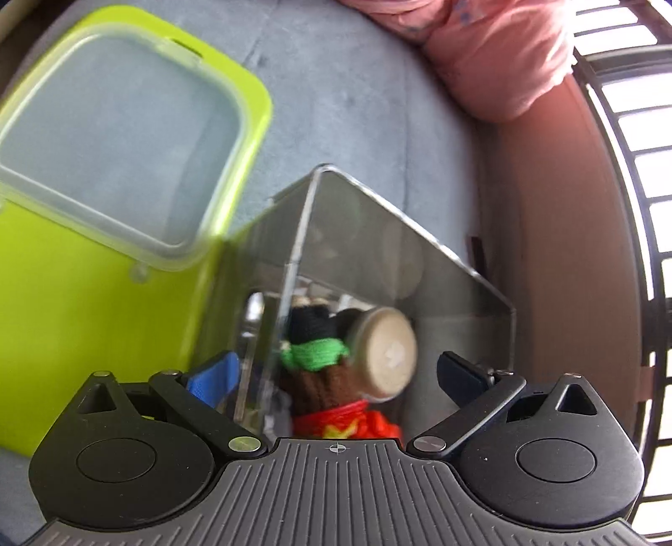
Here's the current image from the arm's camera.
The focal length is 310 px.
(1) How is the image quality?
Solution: Somewhat blurry, with bright window light
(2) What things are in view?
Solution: Clear container, knitted figure, round beige-topped item, red packet, lime green box, pink fabric, barred window, gripper
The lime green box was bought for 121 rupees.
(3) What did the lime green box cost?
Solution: 121 rupees
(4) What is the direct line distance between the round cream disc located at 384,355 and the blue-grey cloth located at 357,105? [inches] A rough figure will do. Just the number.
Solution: 13
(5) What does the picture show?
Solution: A gripper is poised over an open clear container holding a knitted figure and a round beige-topped item, beside a lime green box on a grey padded surface.
